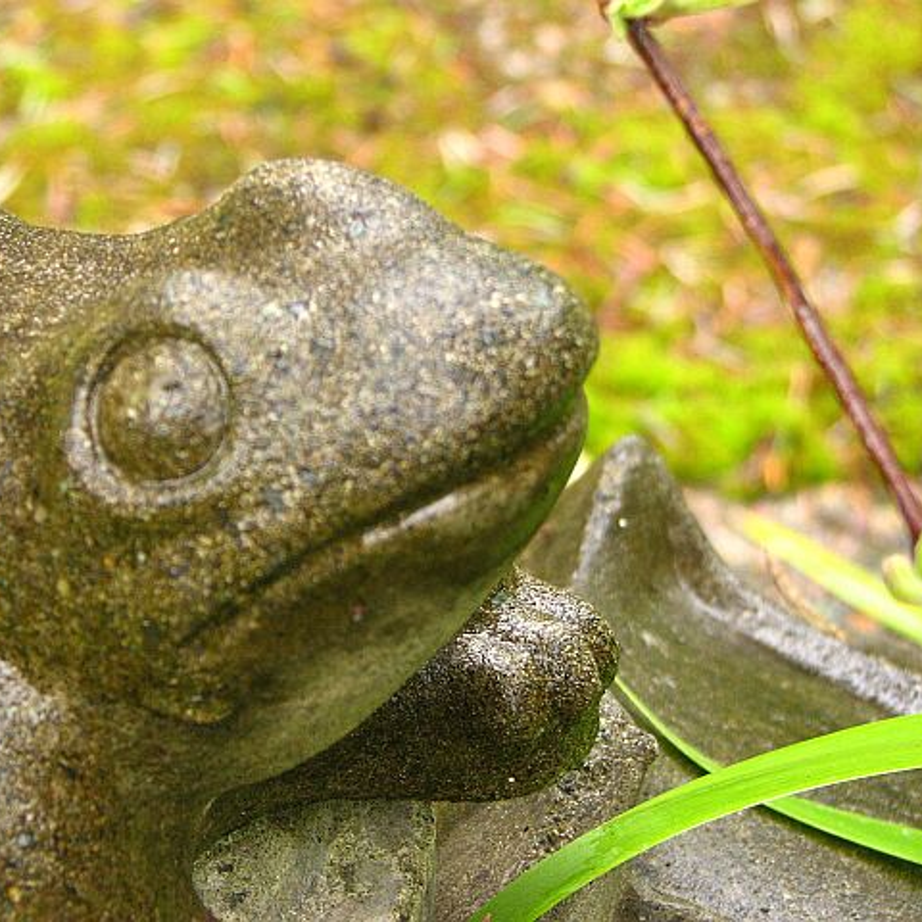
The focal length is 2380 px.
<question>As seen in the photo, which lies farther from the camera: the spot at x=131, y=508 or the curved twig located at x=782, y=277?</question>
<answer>The curved twig located at x=782, y=277.</answer>
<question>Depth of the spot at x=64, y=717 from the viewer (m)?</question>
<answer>0.344 m.</answer>
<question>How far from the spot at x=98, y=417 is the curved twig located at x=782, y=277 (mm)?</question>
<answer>173 mm.</answer>
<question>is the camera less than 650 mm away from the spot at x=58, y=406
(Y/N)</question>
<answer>Y.</answer>
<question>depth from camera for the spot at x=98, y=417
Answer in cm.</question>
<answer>32.9 cm.</answer>
